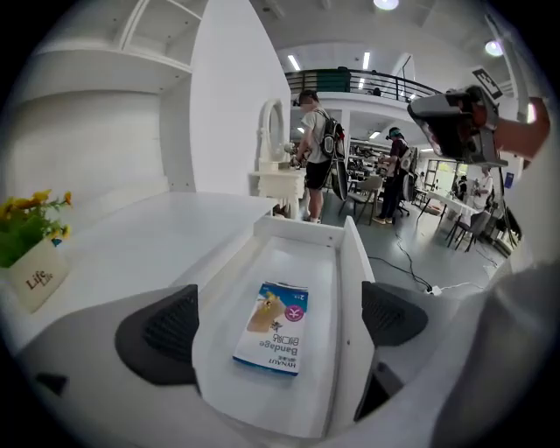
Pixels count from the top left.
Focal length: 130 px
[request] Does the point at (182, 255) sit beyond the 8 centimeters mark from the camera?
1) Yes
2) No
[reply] 1)
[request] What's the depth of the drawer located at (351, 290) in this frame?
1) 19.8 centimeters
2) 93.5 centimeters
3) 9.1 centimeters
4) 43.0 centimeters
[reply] 1)
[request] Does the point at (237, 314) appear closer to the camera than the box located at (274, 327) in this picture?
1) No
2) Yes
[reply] 1)
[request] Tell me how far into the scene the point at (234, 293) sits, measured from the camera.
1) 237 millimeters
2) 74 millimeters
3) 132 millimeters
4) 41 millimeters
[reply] 1)
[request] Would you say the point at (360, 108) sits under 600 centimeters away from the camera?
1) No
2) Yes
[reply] 2)
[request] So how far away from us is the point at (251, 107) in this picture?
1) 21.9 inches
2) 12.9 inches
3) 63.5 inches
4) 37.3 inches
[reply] 4)
